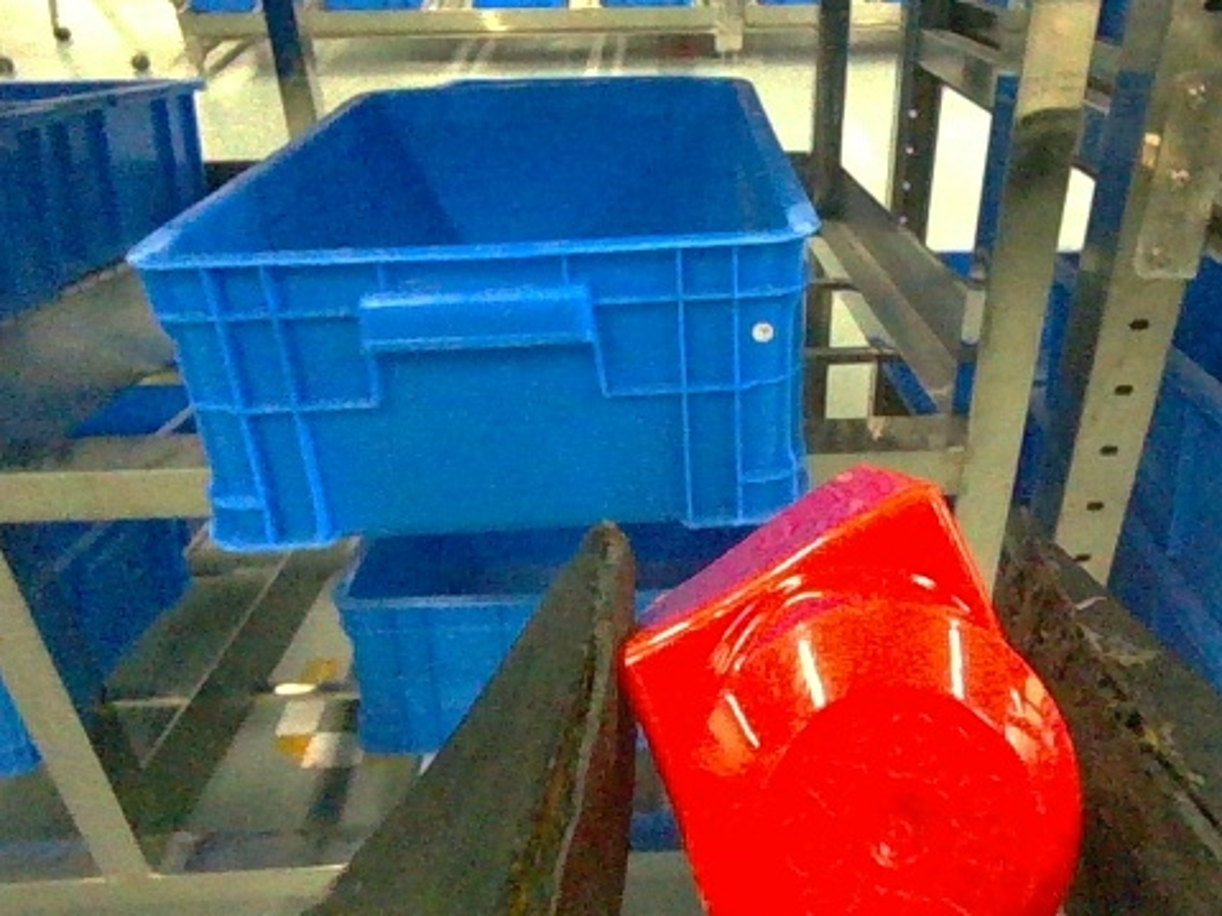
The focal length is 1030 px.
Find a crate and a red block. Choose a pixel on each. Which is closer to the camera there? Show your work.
Crate: at (473, 276), depth ≈ 47.6 cm
Red block: at (863, 756), depth ≈ 7.0 cm
Depths: 7.0 < 47.6
Closer: red block
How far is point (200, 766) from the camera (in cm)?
96.4
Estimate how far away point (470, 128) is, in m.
0.86
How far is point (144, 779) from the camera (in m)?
0.86
